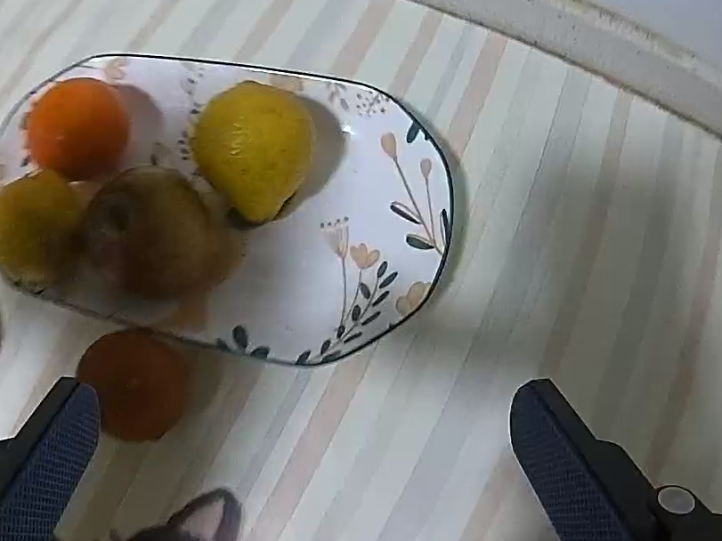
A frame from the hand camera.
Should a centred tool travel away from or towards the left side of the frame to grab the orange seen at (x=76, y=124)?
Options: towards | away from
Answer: towards
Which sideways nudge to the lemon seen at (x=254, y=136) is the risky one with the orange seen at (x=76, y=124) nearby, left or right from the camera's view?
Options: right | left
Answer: left
